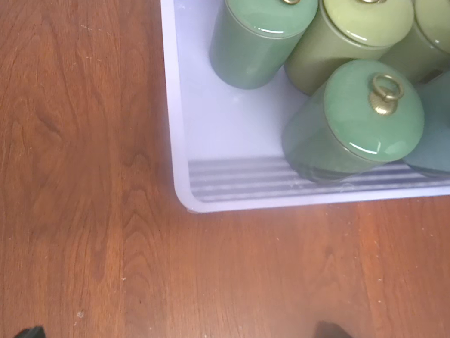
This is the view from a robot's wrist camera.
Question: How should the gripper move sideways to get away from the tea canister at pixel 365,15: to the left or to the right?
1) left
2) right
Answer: 1

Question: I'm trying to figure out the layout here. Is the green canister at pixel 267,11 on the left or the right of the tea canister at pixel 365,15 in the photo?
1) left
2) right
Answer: 1

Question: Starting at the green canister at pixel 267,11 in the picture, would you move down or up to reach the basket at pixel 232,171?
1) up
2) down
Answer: 2

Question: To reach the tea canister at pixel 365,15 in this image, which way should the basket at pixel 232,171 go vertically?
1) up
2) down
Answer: 1

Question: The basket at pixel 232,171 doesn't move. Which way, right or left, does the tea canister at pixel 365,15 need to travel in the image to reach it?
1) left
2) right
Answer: 1

